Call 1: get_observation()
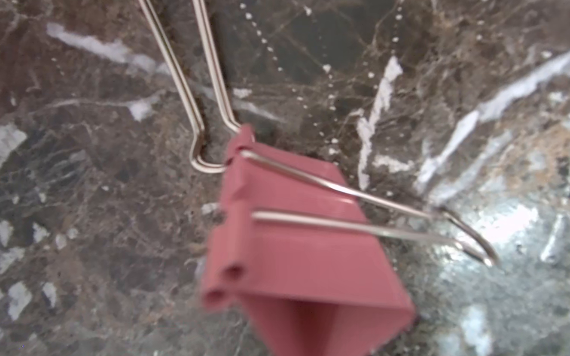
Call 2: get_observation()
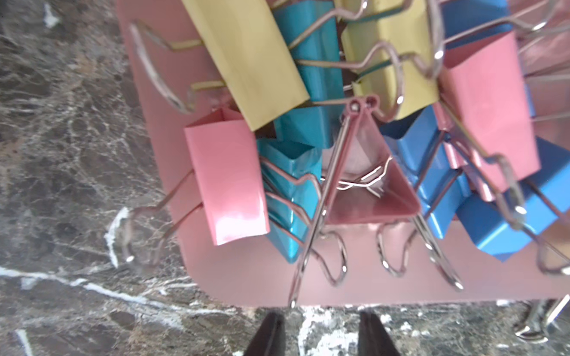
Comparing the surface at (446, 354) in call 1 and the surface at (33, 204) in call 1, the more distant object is the surface at (33, 204) in call 1.
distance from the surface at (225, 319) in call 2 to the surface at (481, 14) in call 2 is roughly 8.2 inches
